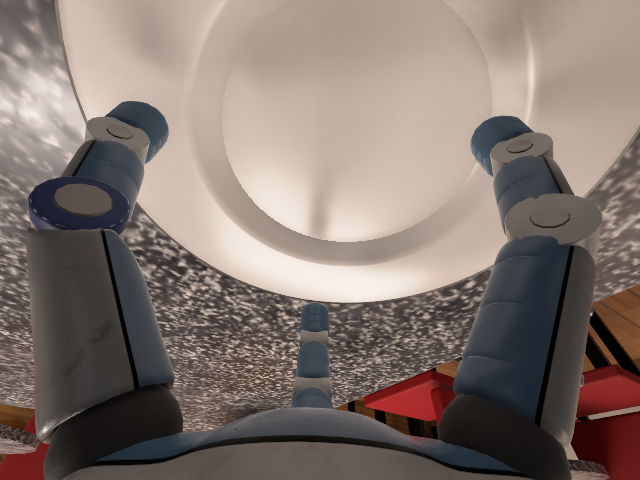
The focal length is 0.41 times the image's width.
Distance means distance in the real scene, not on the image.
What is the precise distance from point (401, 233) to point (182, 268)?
0.597 feet

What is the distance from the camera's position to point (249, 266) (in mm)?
207

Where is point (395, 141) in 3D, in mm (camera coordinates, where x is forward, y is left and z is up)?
(148, -40, 52)

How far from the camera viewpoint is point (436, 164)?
15.7cm

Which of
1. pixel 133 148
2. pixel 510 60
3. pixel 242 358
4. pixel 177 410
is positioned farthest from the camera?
pixel 242 358

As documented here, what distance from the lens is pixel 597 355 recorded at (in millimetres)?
1140

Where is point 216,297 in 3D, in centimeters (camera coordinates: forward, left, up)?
(26.7, 9.9, -5.5)

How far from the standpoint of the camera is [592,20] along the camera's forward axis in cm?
10.2

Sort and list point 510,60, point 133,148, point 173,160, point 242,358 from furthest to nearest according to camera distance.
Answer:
point 242,358, point 173,160, point 510,60, point 133,148

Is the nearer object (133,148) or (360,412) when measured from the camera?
(133,148)

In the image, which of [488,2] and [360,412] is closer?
[488,2]

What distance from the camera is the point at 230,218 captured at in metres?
0.177

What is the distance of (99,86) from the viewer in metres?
0.122

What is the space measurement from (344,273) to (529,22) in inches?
6.39

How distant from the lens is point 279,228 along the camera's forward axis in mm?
191

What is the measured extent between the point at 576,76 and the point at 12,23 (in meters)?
0.242

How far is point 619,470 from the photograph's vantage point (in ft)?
4.014

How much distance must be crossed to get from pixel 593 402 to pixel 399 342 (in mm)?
1595

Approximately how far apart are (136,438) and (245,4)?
0.447ft

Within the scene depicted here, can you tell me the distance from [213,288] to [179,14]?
205mm

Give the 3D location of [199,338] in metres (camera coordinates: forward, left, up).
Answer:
(0.330, 0.143, -0.117)

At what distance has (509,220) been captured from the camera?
0.070 m
